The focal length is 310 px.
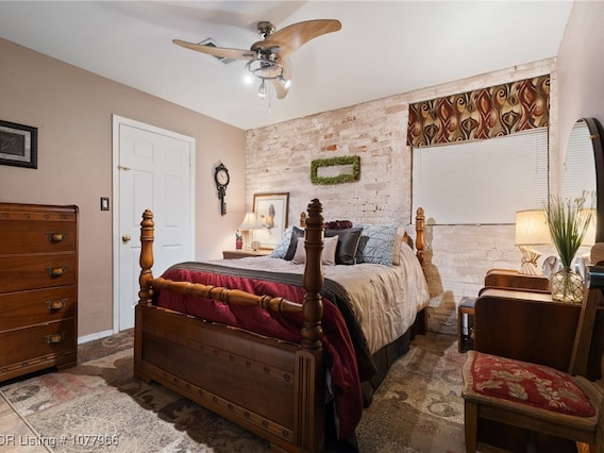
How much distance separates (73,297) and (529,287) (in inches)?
133

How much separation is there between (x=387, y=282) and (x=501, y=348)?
81cm

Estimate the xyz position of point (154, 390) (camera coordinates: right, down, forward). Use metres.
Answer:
(-0.97, 1.08, 2.01)

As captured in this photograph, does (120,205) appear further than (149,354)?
Yes

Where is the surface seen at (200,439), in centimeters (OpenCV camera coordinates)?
(-52, 108, 156)

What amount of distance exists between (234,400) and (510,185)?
2.95m

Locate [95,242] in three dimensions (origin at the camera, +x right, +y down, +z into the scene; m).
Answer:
(-2.02, 0.16, 2.96)

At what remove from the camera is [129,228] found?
128 inches

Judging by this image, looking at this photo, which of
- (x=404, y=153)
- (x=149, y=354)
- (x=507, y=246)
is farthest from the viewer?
(x=404, y=153)

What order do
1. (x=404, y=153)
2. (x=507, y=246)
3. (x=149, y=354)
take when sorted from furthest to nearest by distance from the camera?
(x=404, y=153)
(x=507, y=246)
(x=149, y=354)

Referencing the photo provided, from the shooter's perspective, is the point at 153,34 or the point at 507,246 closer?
the point at 153,34

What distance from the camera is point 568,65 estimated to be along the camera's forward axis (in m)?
2.34

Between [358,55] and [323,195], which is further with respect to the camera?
[323,195]

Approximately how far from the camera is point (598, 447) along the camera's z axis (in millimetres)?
1049

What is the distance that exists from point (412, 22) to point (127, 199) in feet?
10.1

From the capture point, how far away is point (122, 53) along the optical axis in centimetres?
265

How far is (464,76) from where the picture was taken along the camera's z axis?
3.10 m

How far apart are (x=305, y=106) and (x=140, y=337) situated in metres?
3.11

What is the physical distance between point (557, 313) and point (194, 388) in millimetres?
1931

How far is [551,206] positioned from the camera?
2.48m

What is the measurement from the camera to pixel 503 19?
2.28 m

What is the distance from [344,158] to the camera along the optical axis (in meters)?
3.84

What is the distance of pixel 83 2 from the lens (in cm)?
205
